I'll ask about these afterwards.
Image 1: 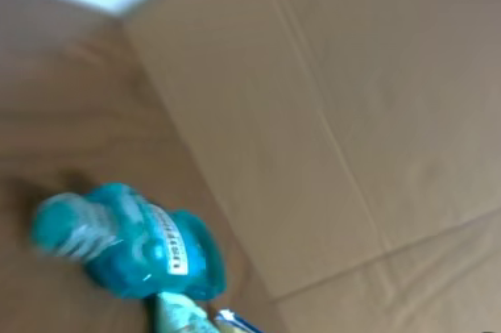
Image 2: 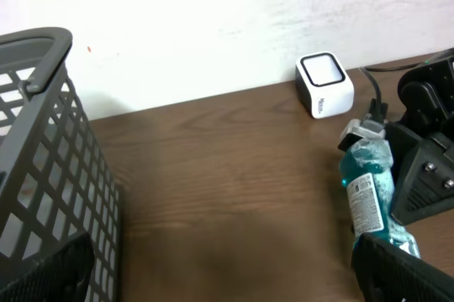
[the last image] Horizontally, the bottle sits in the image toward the right.
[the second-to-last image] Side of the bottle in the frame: left.
